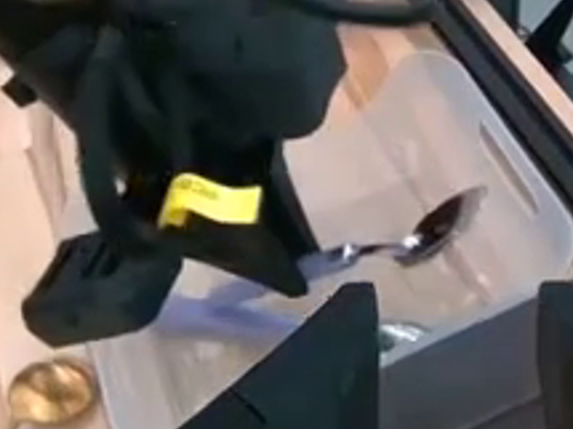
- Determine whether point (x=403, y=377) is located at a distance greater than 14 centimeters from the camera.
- Yes
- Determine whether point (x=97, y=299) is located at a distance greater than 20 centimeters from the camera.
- Yes
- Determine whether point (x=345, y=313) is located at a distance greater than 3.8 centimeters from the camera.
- Yes
